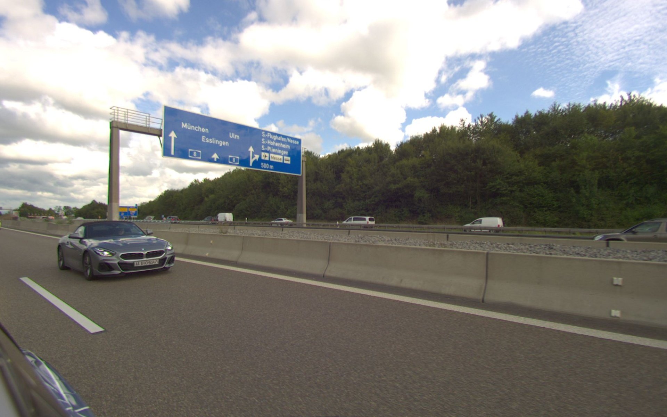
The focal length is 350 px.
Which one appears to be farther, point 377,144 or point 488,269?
point 377,144

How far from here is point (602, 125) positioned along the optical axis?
46.5 metres

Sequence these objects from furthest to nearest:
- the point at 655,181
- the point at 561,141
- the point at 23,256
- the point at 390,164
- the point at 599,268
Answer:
the point at 390,164
the point at 561,141
the point at 655,181
the point at 23,256
the point at 599,268

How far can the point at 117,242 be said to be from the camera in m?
10.3

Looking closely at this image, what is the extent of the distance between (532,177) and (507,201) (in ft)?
13.8

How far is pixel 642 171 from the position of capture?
126ft

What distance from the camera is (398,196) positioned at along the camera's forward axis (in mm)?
54916

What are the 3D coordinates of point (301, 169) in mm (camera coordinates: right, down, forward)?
(-2990, -4010, 37849)

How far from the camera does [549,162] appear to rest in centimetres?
4735

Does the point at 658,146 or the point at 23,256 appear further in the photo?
the point at 658,146

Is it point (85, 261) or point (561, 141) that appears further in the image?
point (561, 141)

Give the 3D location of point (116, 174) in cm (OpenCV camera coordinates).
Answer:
(-1513, -225, 2478)

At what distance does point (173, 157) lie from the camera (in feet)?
90.8

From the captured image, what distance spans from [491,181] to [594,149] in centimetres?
1162

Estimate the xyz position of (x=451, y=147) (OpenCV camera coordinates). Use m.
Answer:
(18.72, -8.82, 52.85)

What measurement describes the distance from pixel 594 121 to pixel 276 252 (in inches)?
2150

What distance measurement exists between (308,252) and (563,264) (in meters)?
5.20

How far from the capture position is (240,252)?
34.0 ft

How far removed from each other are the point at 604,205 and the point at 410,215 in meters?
23.8

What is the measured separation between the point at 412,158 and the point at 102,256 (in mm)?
57788

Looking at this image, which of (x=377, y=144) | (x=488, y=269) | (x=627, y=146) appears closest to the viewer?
(x=488, y=269)

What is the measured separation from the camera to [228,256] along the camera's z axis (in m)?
10.7

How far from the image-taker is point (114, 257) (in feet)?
33.2
